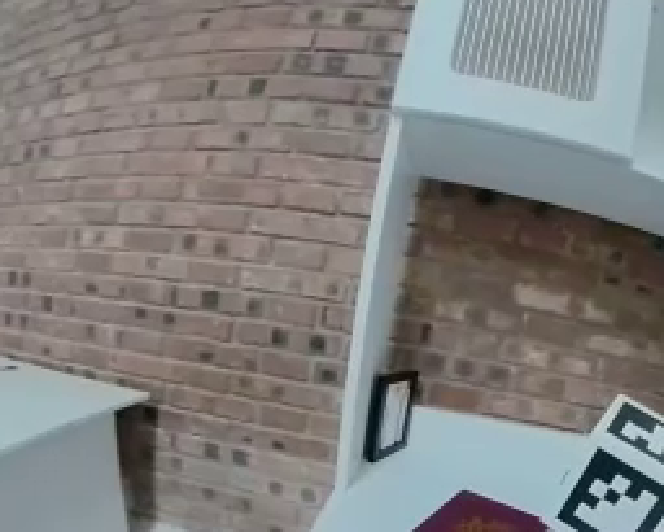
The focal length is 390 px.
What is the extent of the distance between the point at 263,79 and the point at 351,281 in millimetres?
503

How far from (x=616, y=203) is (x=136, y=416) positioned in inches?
45.40

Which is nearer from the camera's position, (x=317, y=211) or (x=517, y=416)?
(x=517, y=416)

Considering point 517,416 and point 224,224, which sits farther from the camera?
point 224,224

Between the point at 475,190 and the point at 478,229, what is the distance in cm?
7.9

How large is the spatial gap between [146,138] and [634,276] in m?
1.148

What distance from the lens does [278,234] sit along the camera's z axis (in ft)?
2.896

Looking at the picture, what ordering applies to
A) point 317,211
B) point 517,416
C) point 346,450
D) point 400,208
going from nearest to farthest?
1. point 346,450
2. point 400,208
3. point 517,416
4. point 317,211

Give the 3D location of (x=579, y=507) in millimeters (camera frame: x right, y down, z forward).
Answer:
(131, 125, 153)

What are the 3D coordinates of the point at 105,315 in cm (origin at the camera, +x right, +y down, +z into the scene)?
(-58.1, 9.4, 100.0)

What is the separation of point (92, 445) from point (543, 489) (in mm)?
914

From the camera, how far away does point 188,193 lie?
95.4cm

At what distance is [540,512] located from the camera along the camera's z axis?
1.456 feet

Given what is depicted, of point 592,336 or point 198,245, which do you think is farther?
point 198,245

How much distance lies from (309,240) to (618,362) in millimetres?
702

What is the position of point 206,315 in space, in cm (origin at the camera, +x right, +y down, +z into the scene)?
(-28.6, 10.1, 91.6)

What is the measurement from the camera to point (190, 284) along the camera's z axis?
93.3 centimetres

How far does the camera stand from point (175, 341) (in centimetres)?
93.6

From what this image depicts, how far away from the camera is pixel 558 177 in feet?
1.798

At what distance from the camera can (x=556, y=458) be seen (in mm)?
606

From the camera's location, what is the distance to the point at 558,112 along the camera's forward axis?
1.457 feet

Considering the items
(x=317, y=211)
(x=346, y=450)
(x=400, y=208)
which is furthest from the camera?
(x=317, y=211)

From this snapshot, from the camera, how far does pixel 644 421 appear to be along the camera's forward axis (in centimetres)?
16.8
